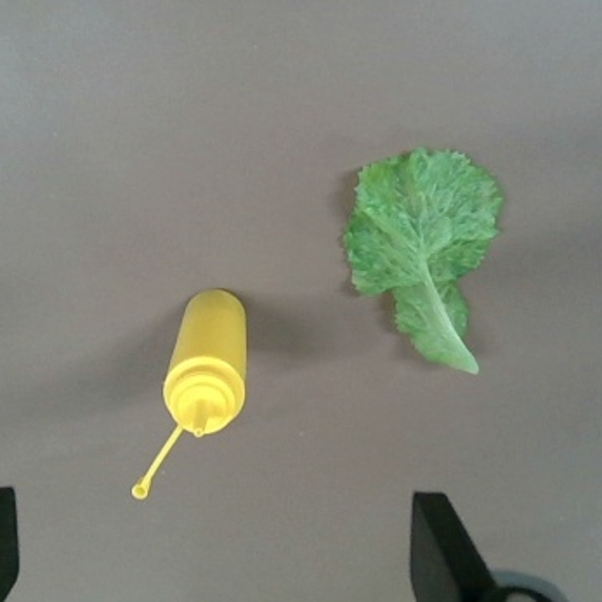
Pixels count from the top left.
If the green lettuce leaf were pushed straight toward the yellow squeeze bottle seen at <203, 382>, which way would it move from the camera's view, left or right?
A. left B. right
A

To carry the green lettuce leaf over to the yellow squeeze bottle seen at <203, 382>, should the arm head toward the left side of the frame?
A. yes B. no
A

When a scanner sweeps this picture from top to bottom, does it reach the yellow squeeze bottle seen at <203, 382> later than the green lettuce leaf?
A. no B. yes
B

